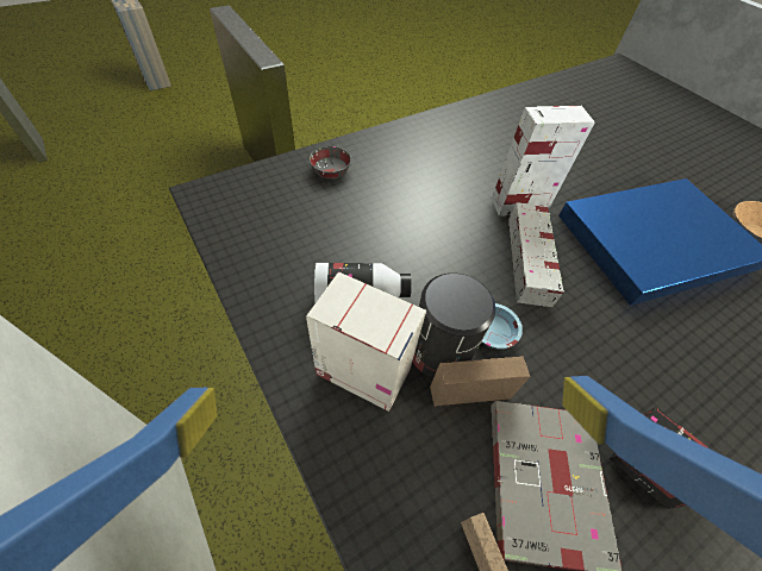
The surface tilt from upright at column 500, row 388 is 0°.
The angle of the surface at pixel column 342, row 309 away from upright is 90°.
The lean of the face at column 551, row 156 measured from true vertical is 0°.
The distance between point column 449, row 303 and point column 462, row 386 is 8.4 cm.
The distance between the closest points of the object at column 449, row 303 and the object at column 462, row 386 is 0.5 cm.
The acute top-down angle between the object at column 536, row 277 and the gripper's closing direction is 81°.
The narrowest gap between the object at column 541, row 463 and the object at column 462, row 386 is 0.5 cm.
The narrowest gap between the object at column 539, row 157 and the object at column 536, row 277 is 0.9 cm.
